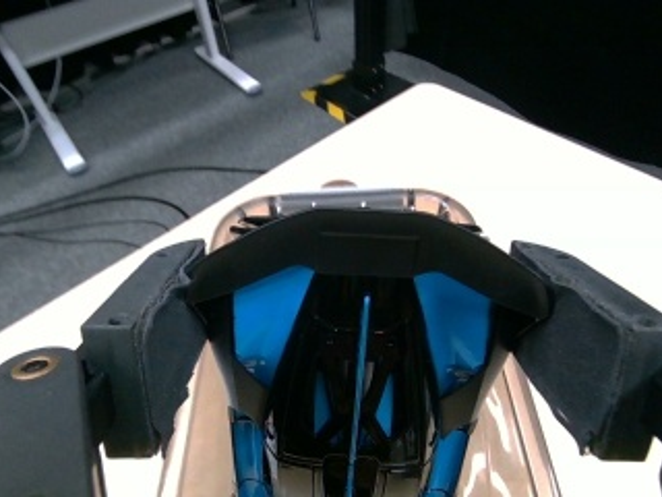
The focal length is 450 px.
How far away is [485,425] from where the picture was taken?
32.2 centimetres

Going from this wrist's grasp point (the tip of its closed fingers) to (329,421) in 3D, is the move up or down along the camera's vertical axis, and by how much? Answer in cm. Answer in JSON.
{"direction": "down", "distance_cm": 2.9}

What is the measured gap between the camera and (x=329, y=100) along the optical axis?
67.66 inches

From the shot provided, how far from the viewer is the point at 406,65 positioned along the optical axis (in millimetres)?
1763

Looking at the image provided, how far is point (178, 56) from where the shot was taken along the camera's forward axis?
213.0 cm

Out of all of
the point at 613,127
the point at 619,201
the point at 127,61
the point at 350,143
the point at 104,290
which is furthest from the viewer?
the point at 127,61

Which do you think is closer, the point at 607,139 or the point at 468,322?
the point at 468,322

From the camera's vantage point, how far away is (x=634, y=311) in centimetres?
7.2

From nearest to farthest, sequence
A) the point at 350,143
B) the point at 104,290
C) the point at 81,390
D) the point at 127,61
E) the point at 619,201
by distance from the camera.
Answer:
the point at 81,390 → the point at 104,290 → the point at 619,201 → the point at 350,143 → the point at 127,61

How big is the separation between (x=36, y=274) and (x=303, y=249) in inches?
58.00

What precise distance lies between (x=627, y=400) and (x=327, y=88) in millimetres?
1832

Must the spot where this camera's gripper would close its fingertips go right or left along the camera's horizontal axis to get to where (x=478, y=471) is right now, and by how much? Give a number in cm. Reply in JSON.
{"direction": "right", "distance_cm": 9.2}

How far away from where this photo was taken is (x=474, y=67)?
1339mm

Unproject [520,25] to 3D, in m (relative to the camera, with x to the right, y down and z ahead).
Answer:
(0.474, -0.558, 1.133)

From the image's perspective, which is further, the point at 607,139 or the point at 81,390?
the point at 607,139

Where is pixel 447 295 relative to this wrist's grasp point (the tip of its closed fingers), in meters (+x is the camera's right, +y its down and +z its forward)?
(0.016, 0.001, -0.028)

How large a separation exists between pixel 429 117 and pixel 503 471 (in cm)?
42.2

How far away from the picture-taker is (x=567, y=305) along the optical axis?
80 millimetres

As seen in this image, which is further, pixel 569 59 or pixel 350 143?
pixel 569 59

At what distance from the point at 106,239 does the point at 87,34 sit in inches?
32.93

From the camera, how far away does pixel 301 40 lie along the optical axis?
2.16 metres

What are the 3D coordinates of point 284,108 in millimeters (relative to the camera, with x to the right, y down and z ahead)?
(-187, -557, 1786)

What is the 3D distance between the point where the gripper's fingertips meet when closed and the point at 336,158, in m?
0.44

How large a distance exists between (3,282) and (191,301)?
1502 mm

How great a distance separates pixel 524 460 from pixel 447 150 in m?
0.34

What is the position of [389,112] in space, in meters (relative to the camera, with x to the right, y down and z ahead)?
(0.077, -0.178, 0.591)

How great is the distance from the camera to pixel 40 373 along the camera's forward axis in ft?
0.20
